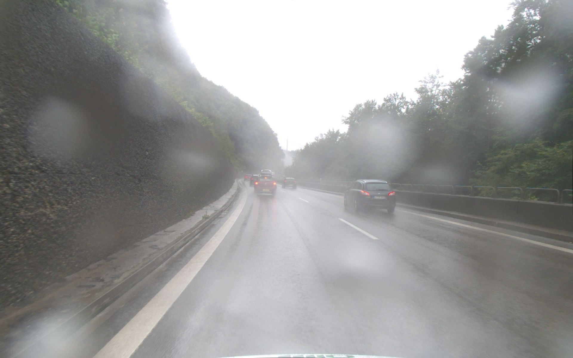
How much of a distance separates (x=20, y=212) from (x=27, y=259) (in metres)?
0.54

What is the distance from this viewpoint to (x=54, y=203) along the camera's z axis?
257 inches

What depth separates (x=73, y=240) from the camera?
6.81 m

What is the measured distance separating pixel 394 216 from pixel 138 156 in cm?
1209

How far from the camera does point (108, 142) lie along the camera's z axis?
964 cm

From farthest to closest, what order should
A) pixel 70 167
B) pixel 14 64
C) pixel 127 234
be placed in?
pixel 127 234, pixel 70 167, pixel 14 64

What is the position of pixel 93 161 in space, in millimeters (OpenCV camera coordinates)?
(-3477, -243, 8490)

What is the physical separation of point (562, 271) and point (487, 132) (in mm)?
42295

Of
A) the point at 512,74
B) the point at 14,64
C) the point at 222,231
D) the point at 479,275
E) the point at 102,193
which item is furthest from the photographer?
the point at 512,74

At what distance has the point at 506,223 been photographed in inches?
618

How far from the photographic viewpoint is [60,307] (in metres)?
5.25

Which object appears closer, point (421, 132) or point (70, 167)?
point (70, 167)

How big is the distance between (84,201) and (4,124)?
6.62ft

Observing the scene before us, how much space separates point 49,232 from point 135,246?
10.5 ft

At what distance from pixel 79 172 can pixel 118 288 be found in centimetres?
233

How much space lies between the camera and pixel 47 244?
19.8 feet

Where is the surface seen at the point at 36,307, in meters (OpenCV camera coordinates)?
(-2.73, 1.34, 5.17)

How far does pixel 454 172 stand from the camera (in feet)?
183

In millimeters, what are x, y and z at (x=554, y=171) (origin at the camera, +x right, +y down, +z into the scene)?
(12438, -218, 22767)

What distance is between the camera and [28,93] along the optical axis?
650 cm

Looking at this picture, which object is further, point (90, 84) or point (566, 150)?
point (566, 150)

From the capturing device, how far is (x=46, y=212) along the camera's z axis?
6275mm

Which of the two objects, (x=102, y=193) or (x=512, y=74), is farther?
(x=512, y=74)
